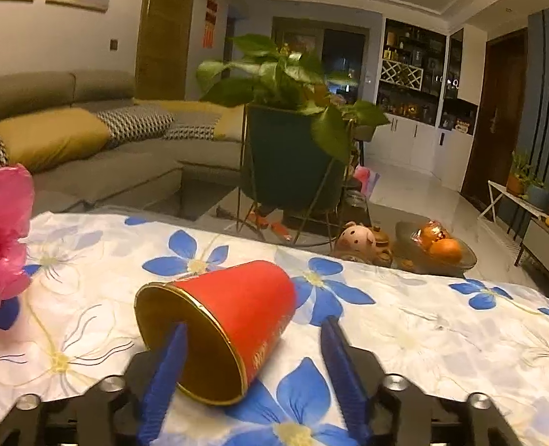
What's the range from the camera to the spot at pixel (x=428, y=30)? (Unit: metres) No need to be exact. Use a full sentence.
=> The z-distance from the camera to the spot at pixel (x=428, y=30) is 3.6 m.
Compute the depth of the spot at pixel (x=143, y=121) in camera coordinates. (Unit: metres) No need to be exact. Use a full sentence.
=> Measured from the camera, the spot at pixel (x=143, y=121) is 1.7 m away.
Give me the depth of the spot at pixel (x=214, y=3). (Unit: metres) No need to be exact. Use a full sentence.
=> The z-distance from the camera to the spot at pixel (x=214, y=3) is 3.2 m.
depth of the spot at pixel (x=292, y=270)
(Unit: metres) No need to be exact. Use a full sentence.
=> From the look of it, the spot at pixel (x=292, y=270) is 0.3 m from the camera.
